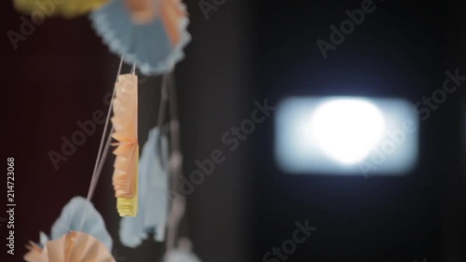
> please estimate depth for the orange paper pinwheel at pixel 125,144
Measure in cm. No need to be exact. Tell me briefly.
About 60 cm from the camera.
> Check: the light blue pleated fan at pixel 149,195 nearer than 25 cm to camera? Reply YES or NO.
NO
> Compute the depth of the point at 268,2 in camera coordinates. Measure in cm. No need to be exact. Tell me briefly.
The depth is 60 cm.
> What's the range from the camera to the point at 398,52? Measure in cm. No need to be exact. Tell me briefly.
The point at 398,52 sits about 60 cm away.
